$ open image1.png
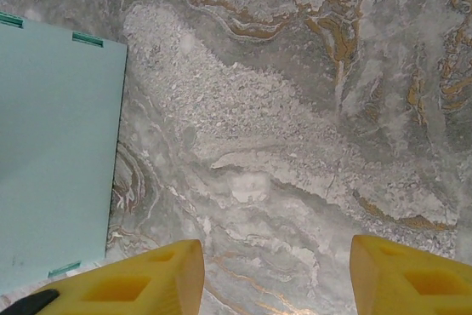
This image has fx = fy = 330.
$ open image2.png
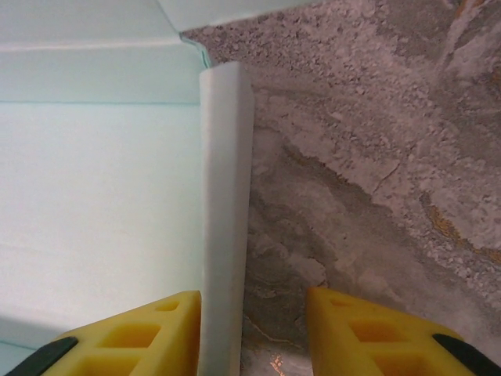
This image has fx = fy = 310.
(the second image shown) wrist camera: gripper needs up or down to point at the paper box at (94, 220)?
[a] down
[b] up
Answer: [b]
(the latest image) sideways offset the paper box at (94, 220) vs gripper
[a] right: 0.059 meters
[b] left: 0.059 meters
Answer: [b]
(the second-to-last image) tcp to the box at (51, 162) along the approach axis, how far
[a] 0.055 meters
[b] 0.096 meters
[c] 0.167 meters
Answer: [b]
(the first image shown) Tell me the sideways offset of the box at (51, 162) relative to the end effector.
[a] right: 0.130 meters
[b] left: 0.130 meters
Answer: [b]
